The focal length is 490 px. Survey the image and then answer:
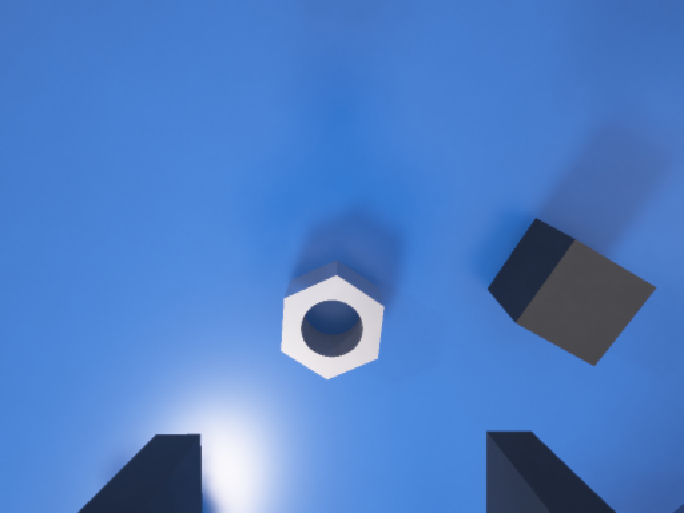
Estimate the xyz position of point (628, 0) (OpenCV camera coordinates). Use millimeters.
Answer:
(104, -93, 179)

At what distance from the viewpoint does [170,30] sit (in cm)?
18.1

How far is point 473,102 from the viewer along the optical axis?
188 mm

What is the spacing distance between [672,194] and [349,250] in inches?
5.20

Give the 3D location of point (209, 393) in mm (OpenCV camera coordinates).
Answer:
(-60, 62, 223)

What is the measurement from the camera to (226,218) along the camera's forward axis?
20.0 cm

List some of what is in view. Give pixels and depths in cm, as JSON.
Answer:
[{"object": "nut", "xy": [327, 346], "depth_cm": 20.4}, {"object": "cube", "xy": [568, 291], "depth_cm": 17.2}]

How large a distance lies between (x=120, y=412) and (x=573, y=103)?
0.764ft

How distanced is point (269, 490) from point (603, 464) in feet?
0.53

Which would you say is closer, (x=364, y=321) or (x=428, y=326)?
(x=364, y=321)

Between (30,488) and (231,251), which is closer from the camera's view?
(231,251)

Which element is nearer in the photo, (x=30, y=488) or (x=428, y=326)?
(x=428, y=326)

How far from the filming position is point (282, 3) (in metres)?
0.18

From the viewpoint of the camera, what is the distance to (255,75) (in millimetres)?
185

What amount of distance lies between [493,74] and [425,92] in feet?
0.09

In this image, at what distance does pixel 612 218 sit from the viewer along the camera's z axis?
201 mm

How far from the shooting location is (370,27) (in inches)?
7.11

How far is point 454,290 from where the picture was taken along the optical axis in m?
0.21
